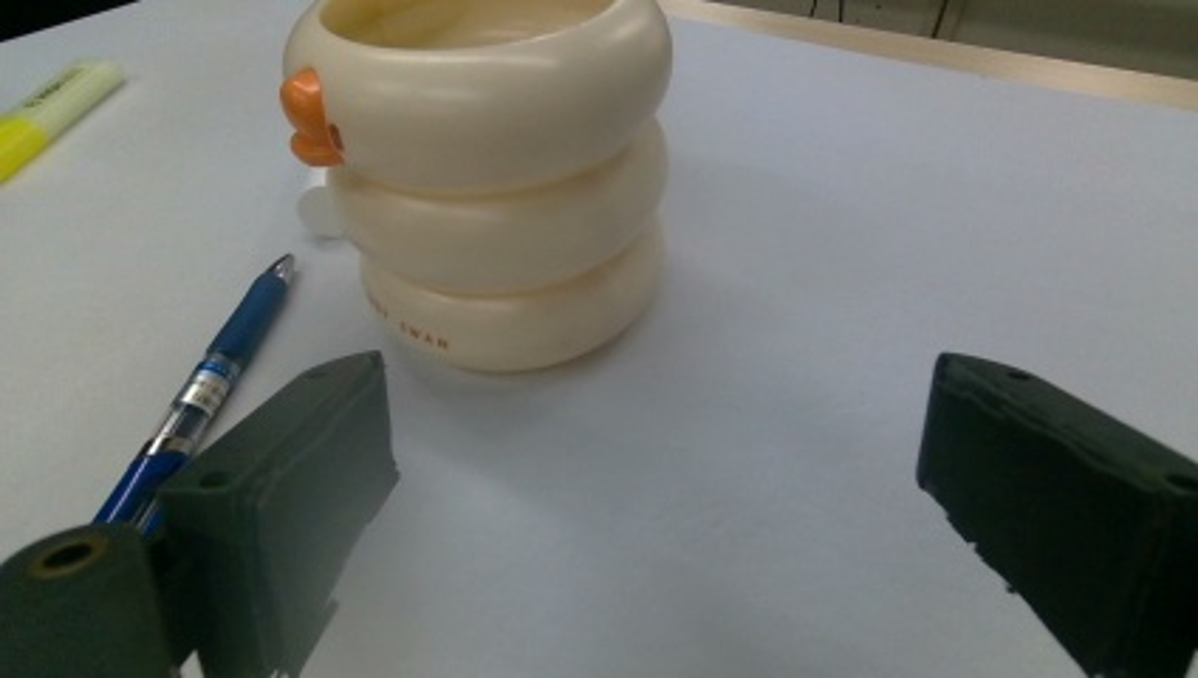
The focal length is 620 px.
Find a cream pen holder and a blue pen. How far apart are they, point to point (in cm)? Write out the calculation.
Cream pen holder: at (473, 105), depth ~ 13.1 cm
Blue pen: at (168, 447), depth ~ 17.1 cm
Offset across the image ~ 12.3 cm
Depth offset = 17.1 - 13.1 = 4.0 cm
Distance = sqrt(offset across the image**2 + depth offset**2) = sqrt(12.3**2 + 4.0**2) = 12.9 cm
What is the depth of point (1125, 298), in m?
0.209
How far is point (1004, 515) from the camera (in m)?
0.078
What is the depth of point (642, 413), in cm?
18.4
